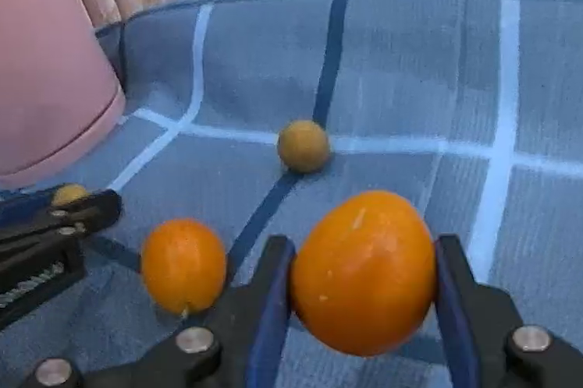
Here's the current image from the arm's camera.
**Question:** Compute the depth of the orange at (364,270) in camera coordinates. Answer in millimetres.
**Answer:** Roughly 101 mm.

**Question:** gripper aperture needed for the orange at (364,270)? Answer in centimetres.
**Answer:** The orange at (364,270): about 3.8 cm.

